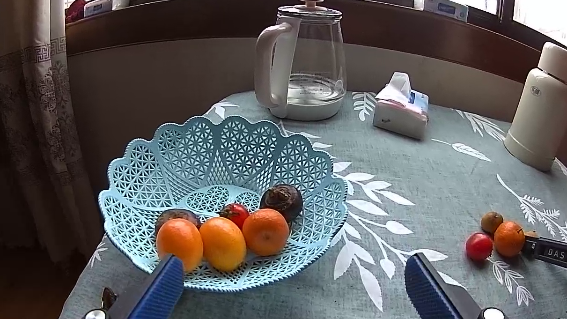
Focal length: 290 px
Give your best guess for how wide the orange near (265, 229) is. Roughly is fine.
4 cm.
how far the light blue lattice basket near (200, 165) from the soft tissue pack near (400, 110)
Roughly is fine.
33 cm.
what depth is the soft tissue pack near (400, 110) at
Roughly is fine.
45 cm.
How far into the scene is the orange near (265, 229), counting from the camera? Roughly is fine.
23 cm.
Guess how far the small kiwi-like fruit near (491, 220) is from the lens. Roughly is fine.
28 cm.
